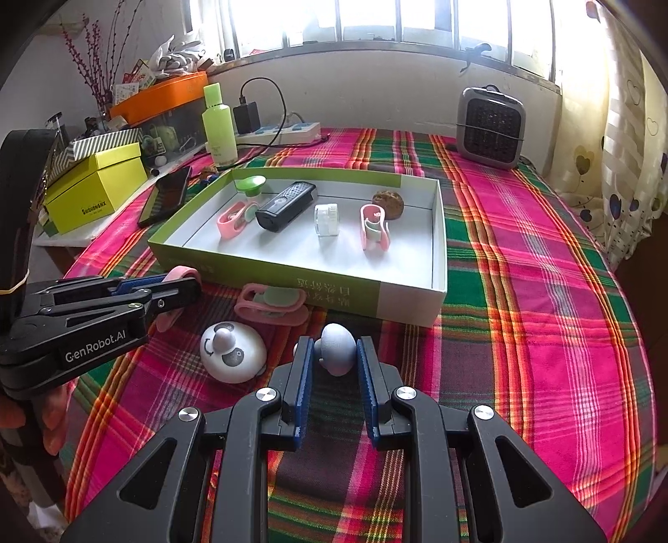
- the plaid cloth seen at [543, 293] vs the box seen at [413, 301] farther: plaid cloth
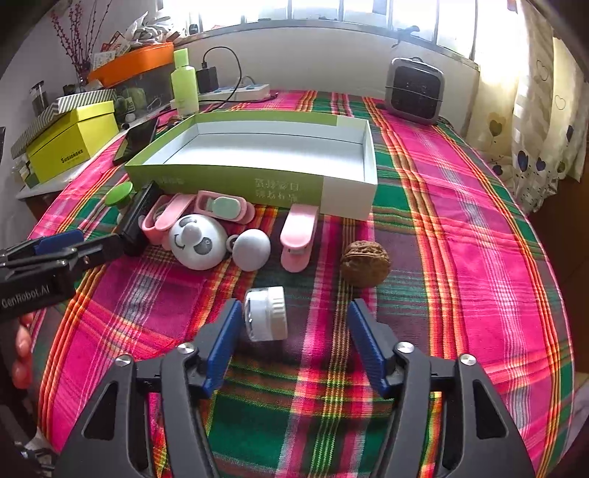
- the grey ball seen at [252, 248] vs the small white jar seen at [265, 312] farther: grey ball
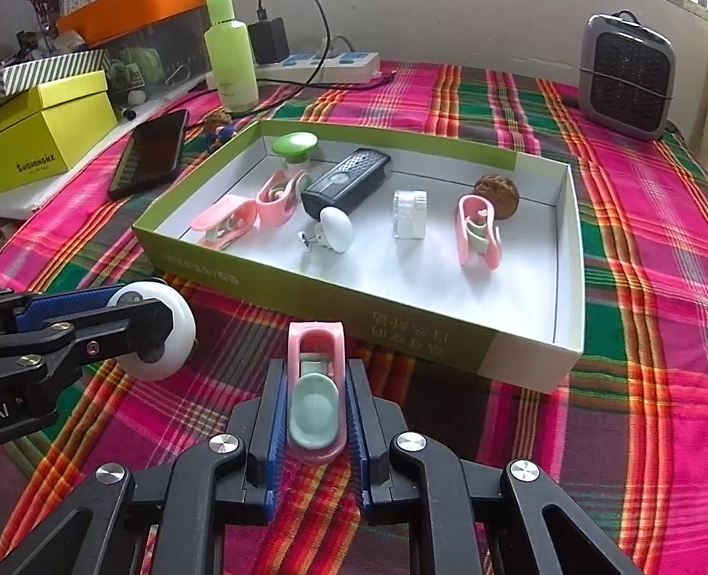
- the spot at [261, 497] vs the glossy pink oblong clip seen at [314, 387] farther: glossy pink oblong clip seen at [314, 387]
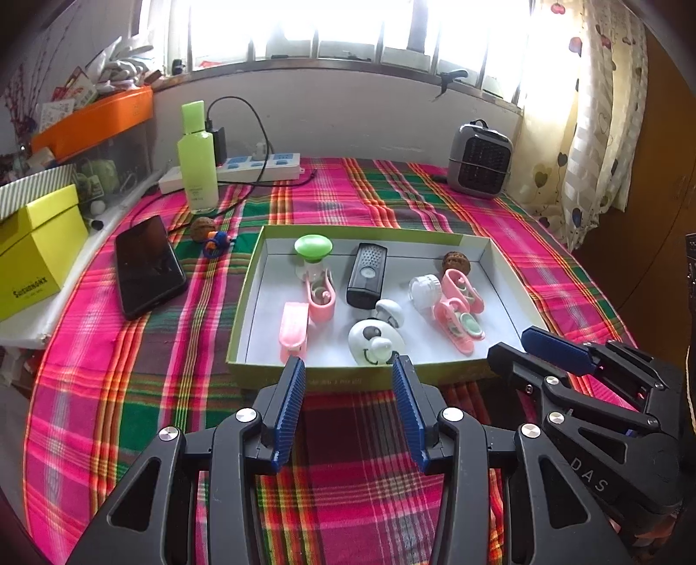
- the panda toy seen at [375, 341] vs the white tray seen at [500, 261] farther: white tray
